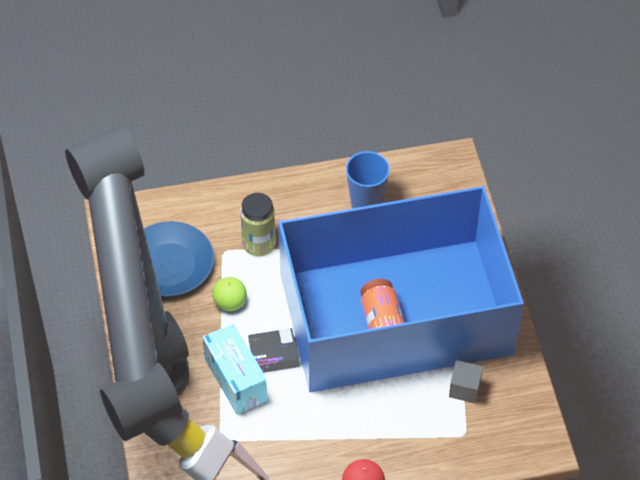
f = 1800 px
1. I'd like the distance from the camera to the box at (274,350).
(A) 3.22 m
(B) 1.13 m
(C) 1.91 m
A
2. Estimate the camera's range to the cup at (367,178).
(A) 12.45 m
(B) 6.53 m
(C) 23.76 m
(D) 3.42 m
D
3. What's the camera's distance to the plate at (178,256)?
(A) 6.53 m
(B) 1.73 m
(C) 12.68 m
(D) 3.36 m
D
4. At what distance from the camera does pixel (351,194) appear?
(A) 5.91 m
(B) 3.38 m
B
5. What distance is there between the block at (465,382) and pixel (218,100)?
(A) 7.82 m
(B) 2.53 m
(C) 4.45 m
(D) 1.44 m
D
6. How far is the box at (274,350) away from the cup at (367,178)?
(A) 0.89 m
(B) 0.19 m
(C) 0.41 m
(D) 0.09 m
C
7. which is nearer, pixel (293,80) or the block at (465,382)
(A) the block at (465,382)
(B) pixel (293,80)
A
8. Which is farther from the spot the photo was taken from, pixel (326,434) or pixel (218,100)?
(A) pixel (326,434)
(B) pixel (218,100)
B
